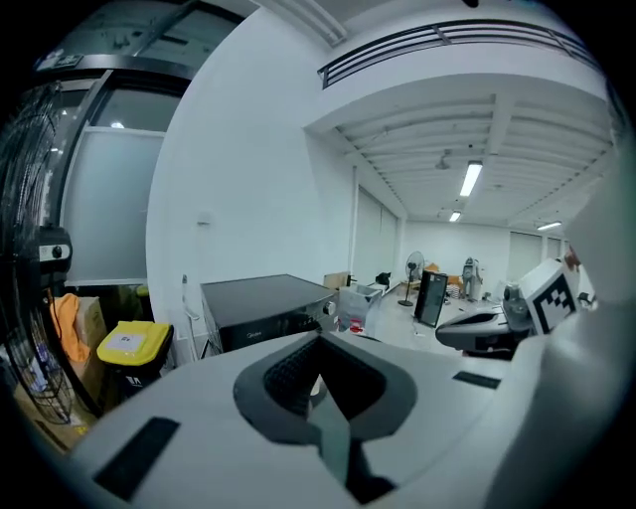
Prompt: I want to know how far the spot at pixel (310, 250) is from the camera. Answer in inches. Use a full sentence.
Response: Relative to the camera, the spot at pixel (310, 250) sits at a depth of 66.9 inches.

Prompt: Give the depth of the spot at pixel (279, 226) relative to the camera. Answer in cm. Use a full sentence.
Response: From the viewpoint of this photo, the spot at pixel (279, 226) is 135.7 centimetres away.

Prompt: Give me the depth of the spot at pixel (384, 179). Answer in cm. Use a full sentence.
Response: From the lens, the spot at pixel (384, 179) is about 303.3 centimetres away.

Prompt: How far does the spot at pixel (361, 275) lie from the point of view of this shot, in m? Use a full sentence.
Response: The spot at pixel (361, 275) is at a depth of 3.280 metres.

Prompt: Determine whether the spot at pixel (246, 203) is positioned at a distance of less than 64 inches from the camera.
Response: Yes

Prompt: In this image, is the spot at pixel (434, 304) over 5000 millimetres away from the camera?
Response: No

